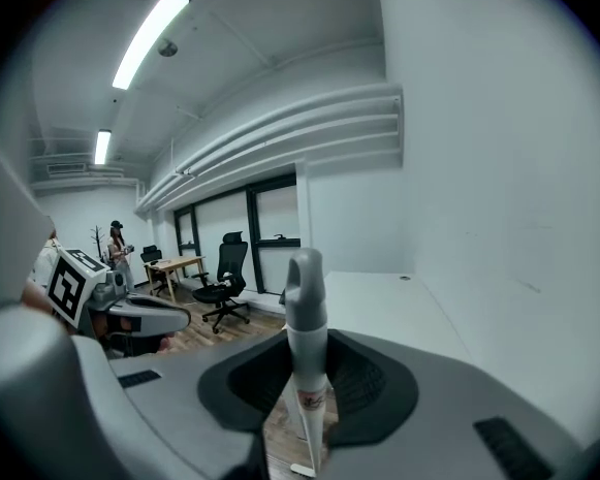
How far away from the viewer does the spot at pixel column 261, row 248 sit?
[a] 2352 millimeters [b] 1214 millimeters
[a] 2352 millimeters
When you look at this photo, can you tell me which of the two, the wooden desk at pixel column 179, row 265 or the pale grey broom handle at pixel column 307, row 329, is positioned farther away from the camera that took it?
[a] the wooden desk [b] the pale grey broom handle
[a] the wooden desk
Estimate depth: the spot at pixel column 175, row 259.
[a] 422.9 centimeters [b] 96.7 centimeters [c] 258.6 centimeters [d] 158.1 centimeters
[c] 258.6 centimeters
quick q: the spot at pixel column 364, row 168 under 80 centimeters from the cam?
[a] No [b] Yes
[a] No
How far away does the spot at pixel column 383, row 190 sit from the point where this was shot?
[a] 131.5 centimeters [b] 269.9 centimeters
[a] 131.5 centimeters
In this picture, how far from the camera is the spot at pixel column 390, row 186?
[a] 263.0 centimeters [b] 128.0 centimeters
[b] 128.0 centimeters
